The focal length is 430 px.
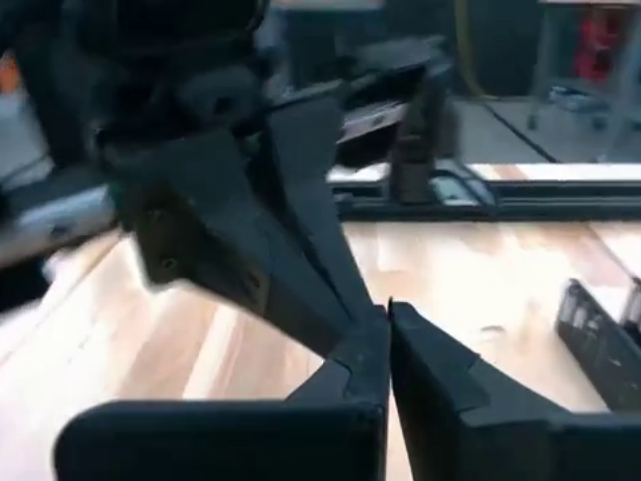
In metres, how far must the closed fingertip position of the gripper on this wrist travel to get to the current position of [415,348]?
0.030

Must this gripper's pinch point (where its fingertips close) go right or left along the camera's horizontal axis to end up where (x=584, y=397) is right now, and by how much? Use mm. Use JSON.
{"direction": "right", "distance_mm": 148}

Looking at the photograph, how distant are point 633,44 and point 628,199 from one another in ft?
7.751

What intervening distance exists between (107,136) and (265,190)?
4.6 centimetres

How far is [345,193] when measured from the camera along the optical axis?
0.498m

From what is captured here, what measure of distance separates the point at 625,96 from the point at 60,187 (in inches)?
114.45

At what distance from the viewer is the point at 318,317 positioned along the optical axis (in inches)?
4.65

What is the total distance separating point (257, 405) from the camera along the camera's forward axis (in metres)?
0.037

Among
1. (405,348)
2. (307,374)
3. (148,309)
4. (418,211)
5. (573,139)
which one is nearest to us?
(405,348)

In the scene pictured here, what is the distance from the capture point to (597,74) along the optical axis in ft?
10.157

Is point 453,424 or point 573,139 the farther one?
point 573,139

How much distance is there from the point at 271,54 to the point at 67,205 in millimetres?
81

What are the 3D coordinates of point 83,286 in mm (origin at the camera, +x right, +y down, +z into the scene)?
(-207, 40, 390)

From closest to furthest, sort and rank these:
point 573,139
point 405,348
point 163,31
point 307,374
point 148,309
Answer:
point 405,348, point 163,31, point 307,374, point 148,309, point 573,139

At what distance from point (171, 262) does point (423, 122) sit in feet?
1.122

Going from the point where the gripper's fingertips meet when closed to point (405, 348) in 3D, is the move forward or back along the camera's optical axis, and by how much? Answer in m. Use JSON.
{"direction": "back", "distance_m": 0.026}

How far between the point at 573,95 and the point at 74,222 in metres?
3.825

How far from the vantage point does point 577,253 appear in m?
0.402

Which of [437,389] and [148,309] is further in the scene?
[148,309]

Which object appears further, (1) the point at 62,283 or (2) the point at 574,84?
(2) the point at 574,84

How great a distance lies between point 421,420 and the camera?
75mm

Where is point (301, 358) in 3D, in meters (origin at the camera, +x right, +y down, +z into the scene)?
(-0.013, 0.082, 0.301)

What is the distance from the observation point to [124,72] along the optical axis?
0.424 feet

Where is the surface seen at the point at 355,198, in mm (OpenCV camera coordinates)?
(40, -47, 485)

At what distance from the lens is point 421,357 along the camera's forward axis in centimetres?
7.5

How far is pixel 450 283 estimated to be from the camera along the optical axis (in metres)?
0.370

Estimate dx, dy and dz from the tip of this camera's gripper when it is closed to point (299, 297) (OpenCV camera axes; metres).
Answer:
(-0.023, -0.004, 0.010)
